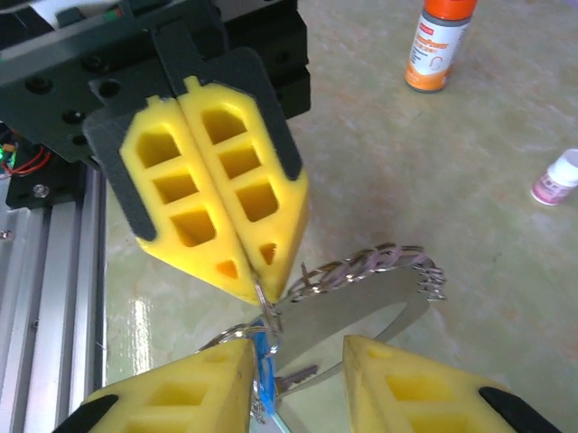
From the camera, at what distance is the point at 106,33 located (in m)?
0.095

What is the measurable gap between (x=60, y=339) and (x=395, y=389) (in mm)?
296

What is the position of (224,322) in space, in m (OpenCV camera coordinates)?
(-0.053, 0.084, 0.279)

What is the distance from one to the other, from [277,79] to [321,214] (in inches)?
7.99

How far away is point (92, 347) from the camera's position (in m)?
0.272

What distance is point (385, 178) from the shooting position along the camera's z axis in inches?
14.16

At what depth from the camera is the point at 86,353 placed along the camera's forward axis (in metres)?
0.269

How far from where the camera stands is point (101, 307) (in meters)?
0.290

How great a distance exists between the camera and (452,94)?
43.2 cm

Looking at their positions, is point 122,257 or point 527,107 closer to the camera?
point 122,257

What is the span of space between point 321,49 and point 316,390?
1.421 ft

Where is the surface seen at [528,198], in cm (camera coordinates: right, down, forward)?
(23.4, -1.9, 34.3)

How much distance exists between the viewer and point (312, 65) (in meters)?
0.469

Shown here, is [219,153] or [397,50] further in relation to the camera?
[397,50]

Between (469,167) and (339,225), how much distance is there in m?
0.158

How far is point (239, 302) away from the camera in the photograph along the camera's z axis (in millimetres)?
288

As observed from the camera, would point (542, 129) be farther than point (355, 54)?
No

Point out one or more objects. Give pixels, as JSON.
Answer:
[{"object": "keyring", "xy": [361, 263]}]
